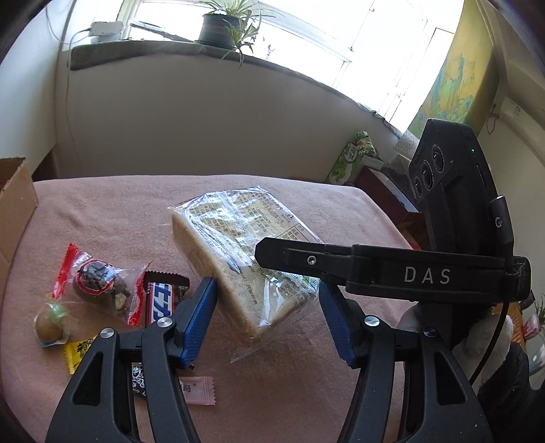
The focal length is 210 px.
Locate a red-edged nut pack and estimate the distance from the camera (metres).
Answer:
(99, 283), 0.105 metres

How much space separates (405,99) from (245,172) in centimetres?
203.7

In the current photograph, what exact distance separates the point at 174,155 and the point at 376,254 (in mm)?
693

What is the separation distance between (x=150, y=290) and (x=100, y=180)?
0.182 metres

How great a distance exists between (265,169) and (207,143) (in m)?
0.269

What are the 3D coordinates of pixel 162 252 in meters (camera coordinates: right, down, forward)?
(-0.098, 0.024, 0.176)

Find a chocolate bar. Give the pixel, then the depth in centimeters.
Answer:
(161,296), 13.1 centimeters

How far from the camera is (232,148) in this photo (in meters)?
0.693

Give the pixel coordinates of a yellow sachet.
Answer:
[78, 351]

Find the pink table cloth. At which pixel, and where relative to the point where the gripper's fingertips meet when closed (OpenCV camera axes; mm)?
(112, 204), offset (-174, -60, 56)

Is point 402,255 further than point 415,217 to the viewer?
No

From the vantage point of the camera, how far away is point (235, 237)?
0.447 feet

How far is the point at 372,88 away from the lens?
56.91 inches

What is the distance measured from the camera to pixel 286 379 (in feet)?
0.430

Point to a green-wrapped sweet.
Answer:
(51,323)

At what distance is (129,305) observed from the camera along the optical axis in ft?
0.384

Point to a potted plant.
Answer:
[221, 24]

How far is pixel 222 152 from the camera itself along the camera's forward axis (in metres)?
0.690

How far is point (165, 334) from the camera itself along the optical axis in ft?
0.222

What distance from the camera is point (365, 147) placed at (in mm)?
807

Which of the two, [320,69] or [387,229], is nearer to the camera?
[387,229]

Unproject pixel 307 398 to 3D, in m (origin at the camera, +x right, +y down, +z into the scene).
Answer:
(0.030, 0.134, 0.122)

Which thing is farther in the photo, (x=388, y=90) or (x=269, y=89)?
(x=388, y=90)
